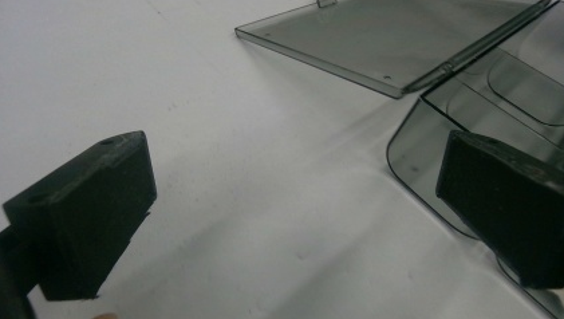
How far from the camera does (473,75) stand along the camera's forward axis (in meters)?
0.208

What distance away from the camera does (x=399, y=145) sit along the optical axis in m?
0.133

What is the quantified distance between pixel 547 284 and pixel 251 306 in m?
0.083

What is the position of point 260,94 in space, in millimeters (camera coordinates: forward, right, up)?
(165, -12, 37)

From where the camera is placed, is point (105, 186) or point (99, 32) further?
point (99, 32)

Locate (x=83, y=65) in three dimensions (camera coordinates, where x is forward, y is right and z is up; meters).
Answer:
(0.156, -0.107, 0.051)

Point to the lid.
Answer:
[391, 39]

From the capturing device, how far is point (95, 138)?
13.1 centimetres

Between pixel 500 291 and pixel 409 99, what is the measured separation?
112 mm

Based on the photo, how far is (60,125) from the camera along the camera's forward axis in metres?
0.132

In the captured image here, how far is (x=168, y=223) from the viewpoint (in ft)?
0.376

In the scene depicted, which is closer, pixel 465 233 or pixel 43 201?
pixel 43 201

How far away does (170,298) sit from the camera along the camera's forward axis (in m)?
0.100

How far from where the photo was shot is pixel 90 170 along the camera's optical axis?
60 millimetres

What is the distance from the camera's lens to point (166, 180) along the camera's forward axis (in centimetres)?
12.5

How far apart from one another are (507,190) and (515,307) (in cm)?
8.4

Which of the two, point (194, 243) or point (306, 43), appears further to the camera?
point (306, 43)

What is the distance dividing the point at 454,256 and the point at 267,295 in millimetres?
84
